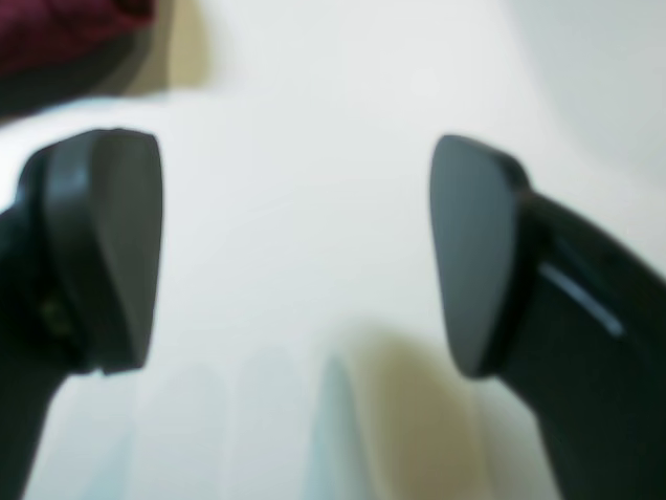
1. Is point x=104, y=105 less than 0.11 metres away from where the picture was taken?
[A] No
[B] Yes
A
2. Which has more distance from the camera: point x=529, y=118 or point x=409, y=495?
[A] point x=409, y=495
[B] point x=529, y=118
B
3. Camera-to-point x=351, y=324 range?
[A] 0.320 metres
[B] 0.167 metres
B
4. I'd like the distance from the camera to point x=320, y=214.
[A] 0.174 metres
[B] 0.111 metres
[C] 0.071 metres
A
5. Along the viewing direction, how far away is point x=198, y=497?
[A] 0.328 metres
[B] 0.154 metres
[C] 1.493 metres
[D] 0.700 metres
B
6. Estimate the camera's range to point x=207, y=72.
[A] 0.182 metres
[B] 0.650 metres
[C] 0.344 metres
[D] 0.096 metres
A
7. From point x=320, y=214, how far is point x=198, y=497?
[A] 0.179 metres
[B] 0.085 metres
[C] 0.041 metres
B
